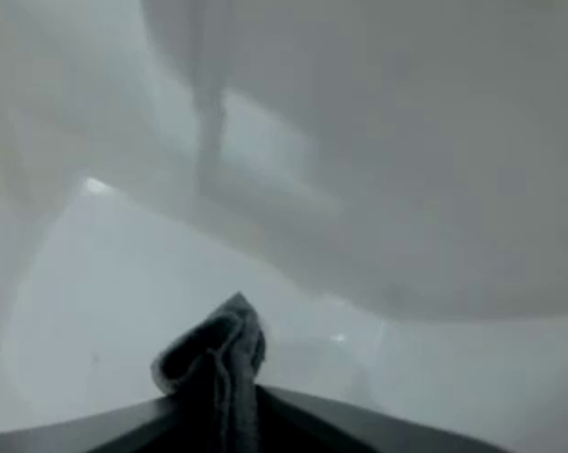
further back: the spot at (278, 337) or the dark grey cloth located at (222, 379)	The spot at (278, 337).
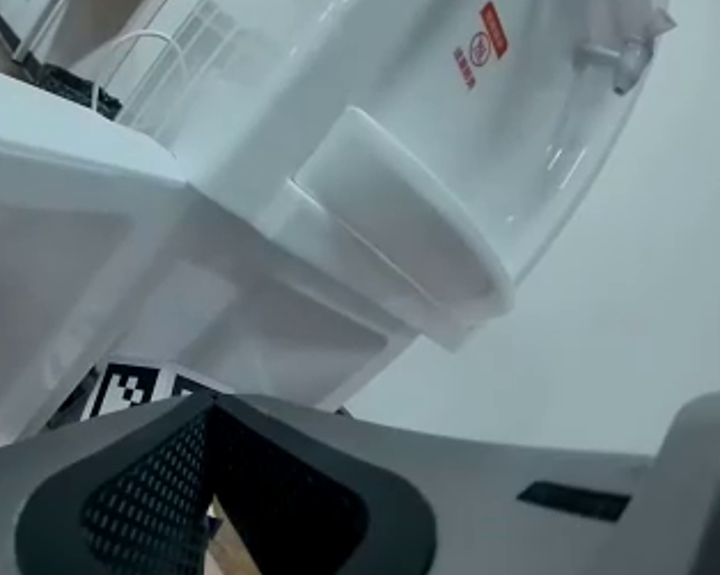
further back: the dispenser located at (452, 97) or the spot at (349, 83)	The dispenser located at (452, 97).
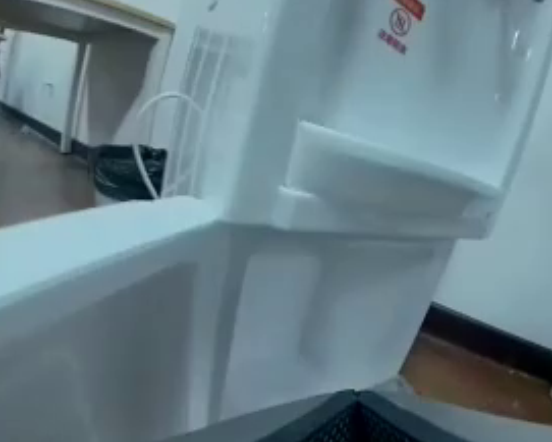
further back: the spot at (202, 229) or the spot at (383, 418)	The spot at (202, 229).
